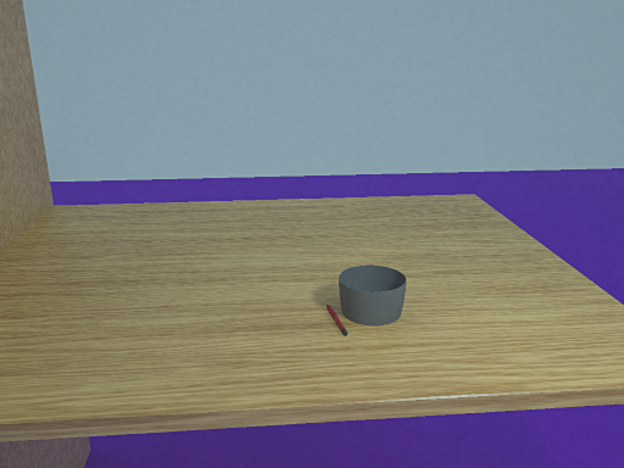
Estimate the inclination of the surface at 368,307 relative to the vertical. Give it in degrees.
5°.
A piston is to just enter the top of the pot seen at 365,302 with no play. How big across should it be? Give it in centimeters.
11cm.
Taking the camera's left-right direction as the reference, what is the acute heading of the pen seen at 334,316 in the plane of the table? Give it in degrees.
76°.
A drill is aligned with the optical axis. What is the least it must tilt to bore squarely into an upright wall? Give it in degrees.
19°.
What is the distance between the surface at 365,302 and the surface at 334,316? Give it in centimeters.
6cm.
